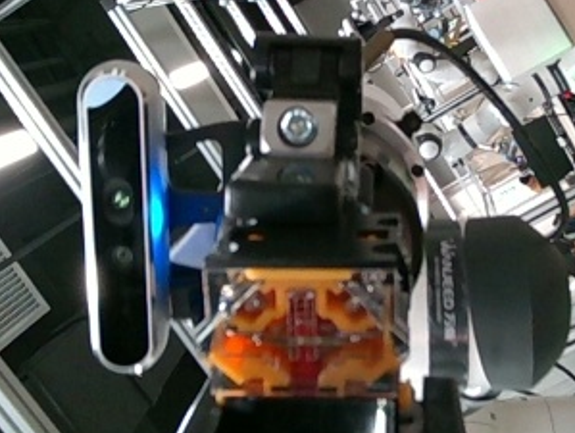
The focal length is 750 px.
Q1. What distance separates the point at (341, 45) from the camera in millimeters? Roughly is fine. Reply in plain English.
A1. Close to 164 mm.

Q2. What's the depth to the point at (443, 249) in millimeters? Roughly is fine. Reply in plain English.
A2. It's roughly 308 mm from the lens.

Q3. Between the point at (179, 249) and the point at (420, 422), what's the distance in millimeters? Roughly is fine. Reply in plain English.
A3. My estimate is 112 mm.

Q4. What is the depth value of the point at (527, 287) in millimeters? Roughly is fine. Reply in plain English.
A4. About 296 mm.

